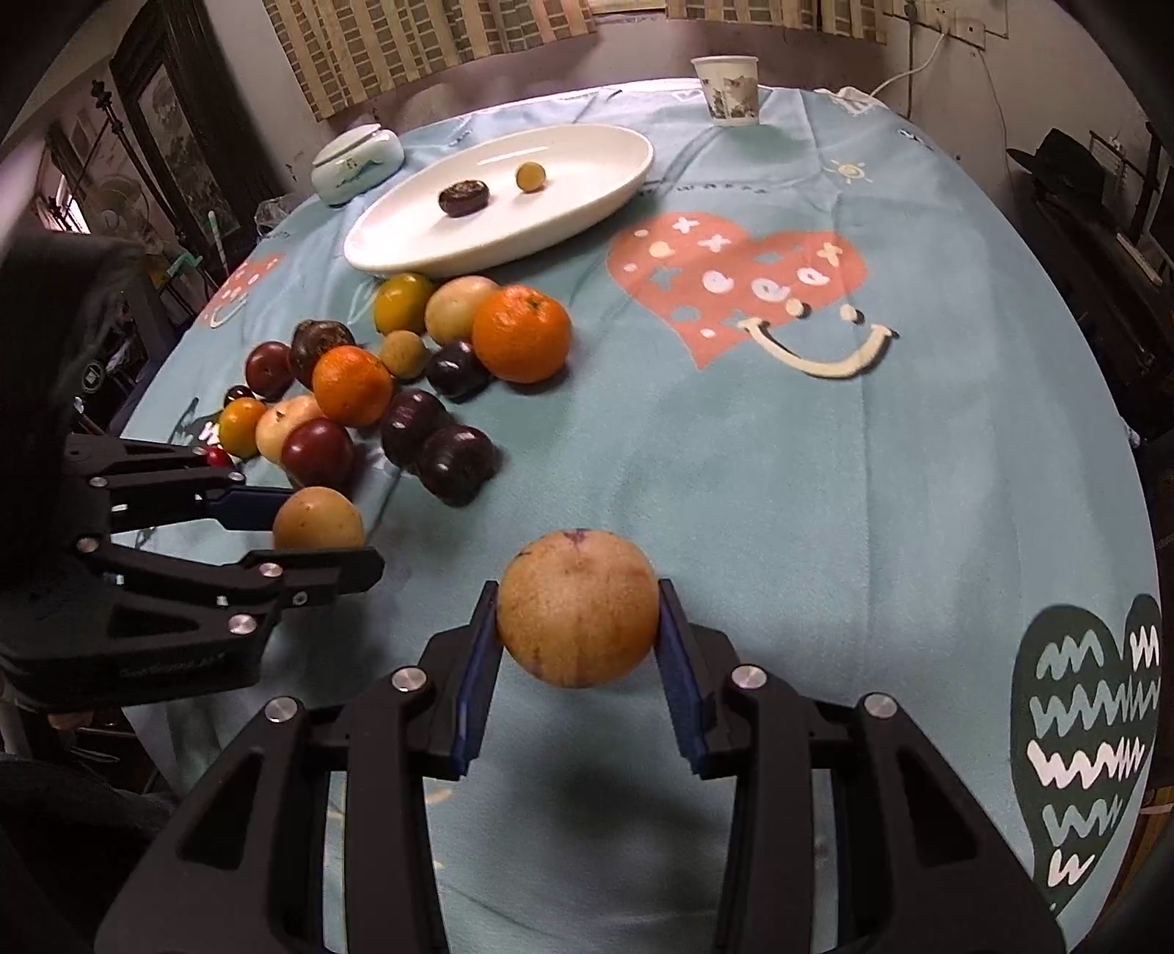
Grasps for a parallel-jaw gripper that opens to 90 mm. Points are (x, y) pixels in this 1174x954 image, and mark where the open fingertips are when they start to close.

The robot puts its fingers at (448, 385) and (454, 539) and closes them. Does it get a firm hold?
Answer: Yes

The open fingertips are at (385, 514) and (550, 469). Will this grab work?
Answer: No

